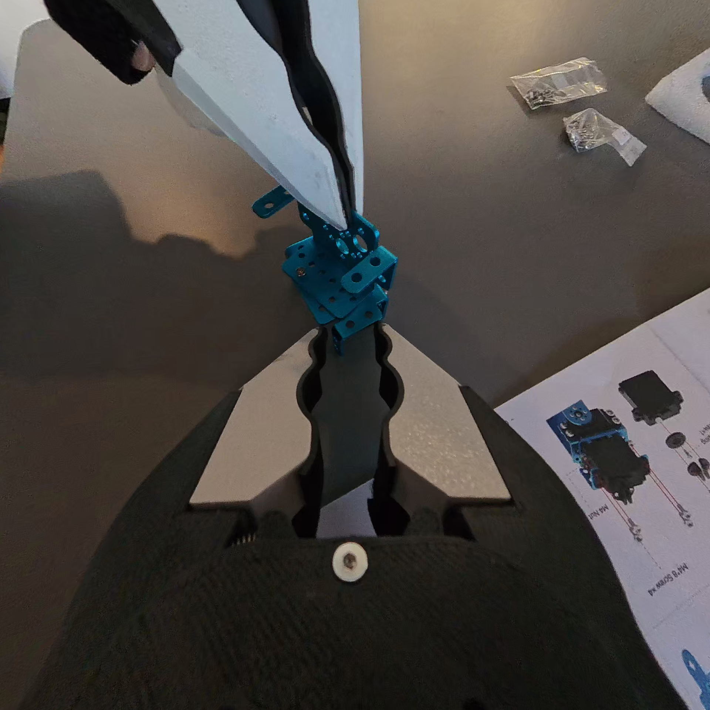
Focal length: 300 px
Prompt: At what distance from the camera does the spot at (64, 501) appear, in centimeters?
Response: 13.3 centimeters

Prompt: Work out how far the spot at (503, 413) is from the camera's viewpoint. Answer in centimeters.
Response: 15.0 centimeters

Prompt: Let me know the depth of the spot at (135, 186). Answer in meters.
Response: 0.196 meters

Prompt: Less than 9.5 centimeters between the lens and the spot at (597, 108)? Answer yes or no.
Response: No

